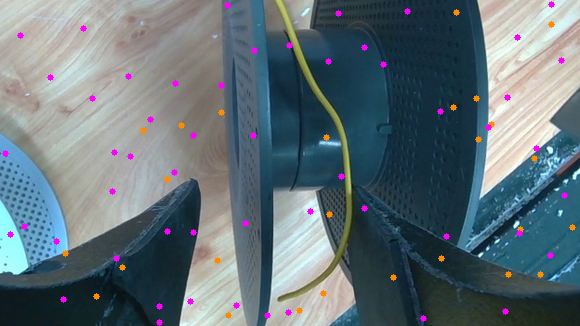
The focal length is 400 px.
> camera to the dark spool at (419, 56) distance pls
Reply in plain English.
Looking through the camera, the dark spool at (419, 56) is about 5.7 inches away.
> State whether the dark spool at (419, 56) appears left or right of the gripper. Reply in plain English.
Relative to the gripper, the dark spool at (419, 56) is on the right.
